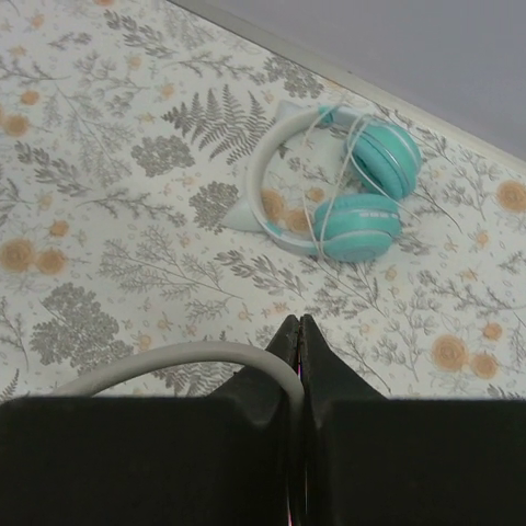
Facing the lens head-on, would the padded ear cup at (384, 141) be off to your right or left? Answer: Left.
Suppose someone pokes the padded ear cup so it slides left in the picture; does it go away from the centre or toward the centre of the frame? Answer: Toward the centre.
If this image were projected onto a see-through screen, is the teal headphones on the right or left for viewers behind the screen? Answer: Left.
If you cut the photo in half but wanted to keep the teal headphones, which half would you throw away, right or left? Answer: Left.
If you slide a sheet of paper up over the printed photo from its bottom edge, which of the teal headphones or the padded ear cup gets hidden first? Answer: The teal headphones.
